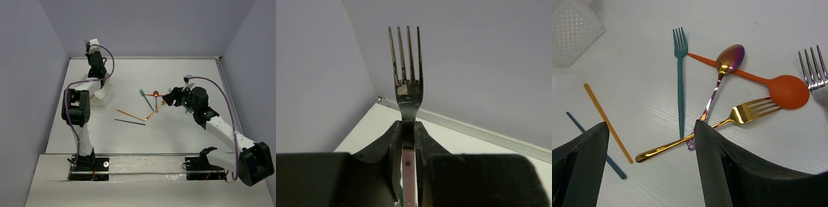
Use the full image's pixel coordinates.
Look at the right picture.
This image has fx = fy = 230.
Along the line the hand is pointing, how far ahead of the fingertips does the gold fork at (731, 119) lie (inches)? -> 3.2 inches
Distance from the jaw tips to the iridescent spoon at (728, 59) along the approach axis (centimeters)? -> 15.9 centimeters
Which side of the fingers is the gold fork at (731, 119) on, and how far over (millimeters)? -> right by 95 millimeters
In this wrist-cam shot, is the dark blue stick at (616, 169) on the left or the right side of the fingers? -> left
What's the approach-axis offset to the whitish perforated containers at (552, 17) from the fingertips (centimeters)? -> 27.7 centimeters
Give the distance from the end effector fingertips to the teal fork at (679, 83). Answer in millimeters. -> 208 millimeters
